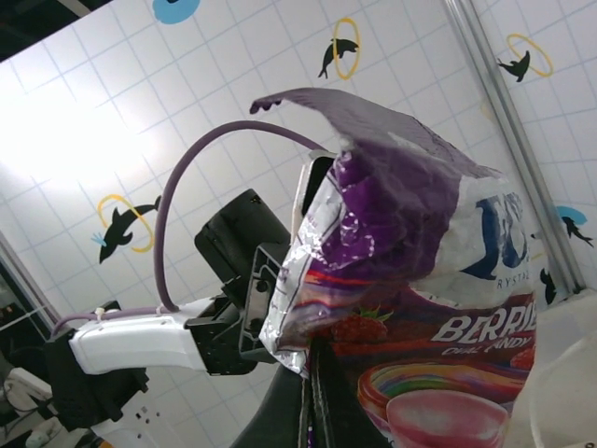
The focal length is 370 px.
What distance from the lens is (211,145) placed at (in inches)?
28.65

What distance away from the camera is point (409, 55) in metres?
0.723

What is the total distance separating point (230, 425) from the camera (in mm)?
827

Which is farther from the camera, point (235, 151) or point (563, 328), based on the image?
point (235, 151)

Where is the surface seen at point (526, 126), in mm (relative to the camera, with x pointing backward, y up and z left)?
(-720, 195, -447)

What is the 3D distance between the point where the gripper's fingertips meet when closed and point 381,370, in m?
0.022

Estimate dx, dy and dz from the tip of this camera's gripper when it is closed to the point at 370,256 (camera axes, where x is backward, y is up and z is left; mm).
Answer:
(19, 28, -12)

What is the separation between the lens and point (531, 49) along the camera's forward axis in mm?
619

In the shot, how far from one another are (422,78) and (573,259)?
506 millimetres

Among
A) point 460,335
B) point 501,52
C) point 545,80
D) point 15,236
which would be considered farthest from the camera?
point 15,236

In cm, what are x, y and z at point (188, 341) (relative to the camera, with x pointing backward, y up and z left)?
(-34.6, -11.1, 10.8)

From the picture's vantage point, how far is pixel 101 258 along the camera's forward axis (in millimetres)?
760

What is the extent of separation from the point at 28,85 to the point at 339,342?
0.865m

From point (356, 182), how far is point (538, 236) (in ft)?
2.908

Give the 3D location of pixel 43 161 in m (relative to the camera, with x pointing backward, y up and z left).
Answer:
(-0.725, 0.128, 0.519)

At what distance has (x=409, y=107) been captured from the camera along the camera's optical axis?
0.743m

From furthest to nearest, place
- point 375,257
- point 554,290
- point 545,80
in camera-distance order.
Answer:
point 554,290 → point 545,80 → point 375,257

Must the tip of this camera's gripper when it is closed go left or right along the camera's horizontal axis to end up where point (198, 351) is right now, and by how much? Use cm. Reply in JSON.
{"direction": "left", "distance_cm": 10.0}

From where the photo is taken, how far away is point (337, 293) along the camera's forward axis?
7.9 cm

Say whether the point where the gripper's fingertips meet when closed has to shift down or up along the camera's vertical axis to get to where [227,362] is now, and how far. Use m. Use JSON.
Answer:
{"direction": "down", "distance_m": 0.090}

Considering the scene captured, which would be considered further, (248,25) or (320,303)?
(248,25)

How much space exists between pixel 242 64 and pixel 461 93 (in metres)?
0.445

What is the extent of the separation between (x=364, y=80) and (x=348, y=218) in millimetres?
721

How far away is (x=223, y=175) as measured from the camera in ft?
2.421

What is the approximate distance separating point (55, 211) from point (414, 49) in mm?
797

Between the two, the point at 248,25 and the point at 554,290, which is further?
the point at 554,290

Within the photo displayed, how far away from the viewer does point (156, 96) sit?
28.13 inches
